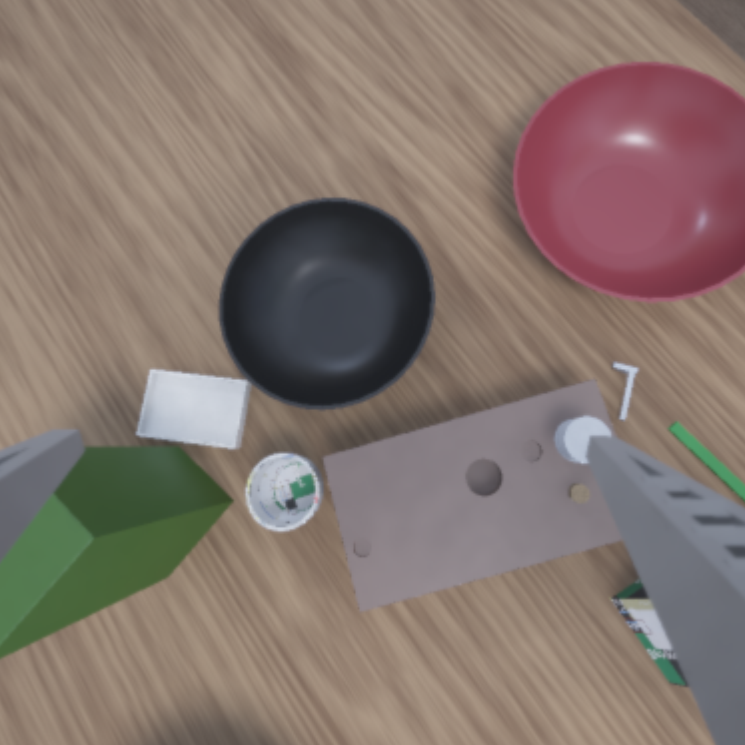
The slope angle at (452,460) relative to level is 0°.
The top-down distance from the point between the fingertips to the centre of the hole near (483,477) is 2.1 inches.
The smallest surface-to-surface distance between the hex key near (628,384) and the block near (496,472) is 0.7 inches.
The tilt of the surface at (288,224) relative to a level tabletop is 65°.
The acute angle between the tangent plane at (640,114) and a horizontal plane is 46°.
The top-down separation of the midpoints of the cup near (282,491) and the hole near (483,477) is 5.7 inches.
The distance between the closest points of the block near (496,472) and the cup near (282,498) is 0.3 inches.
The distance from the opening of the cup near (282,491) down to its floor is 1.4 inches.
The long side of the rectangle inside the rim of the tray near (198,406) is 3.2 inches.
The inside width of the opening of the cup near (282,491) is 1.9 inches.
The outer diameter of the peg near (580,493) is 0.5 inches.
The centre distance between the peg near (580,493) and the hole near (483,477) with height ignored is 2.5 inches.
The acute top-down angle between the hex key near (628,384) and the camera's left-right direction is 74°.
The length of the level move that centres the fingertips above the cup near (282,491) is 4.0 inches.
